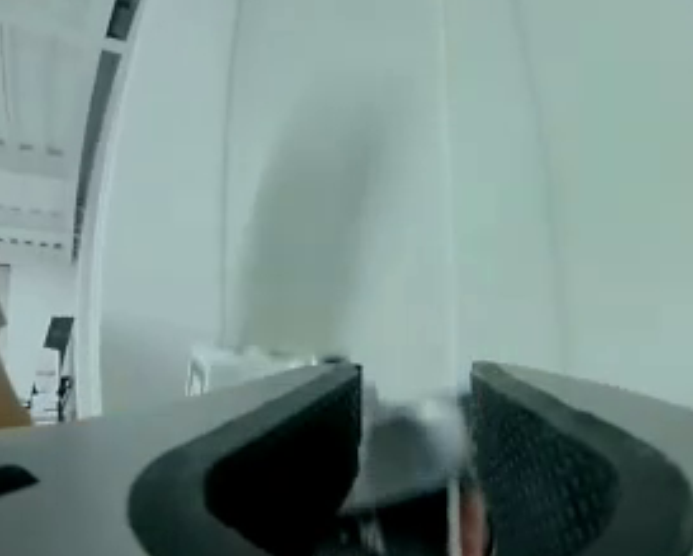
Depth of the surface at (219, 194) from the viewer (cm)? Estimated at 73.7 centimetres.
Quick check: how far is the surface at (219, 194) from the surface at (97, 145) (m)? My estimate is 2.371 metres.
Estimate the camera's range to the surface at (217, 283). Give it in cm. 71.4 centimetres, roughly.
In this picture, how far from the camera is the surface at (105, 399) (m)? Approximately 0.568 metres.
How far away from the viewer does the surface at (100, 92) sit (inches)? Depth: 73.2 inches.
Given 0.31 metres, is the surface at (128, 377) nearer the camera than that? No.
